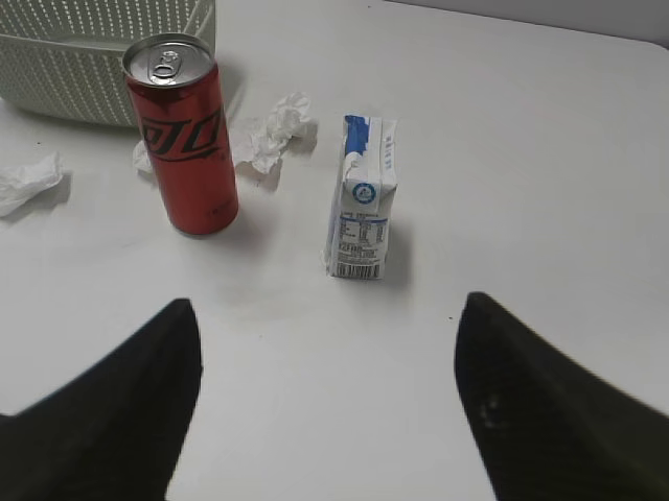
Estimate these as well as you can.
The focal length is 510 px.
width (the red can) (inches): 2.1
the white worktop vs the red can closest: red can
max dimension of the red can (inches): 5.6
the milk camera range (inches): 12.2
